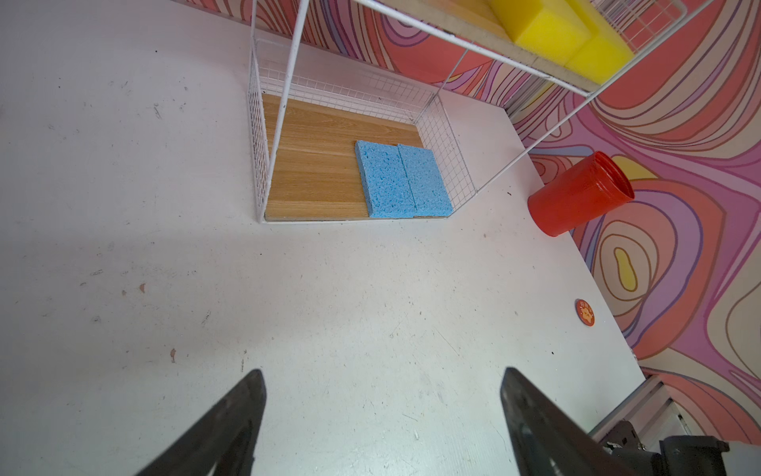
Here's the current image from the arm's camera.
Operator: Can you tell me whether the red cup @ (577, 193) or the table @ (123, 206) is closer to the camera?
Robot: table
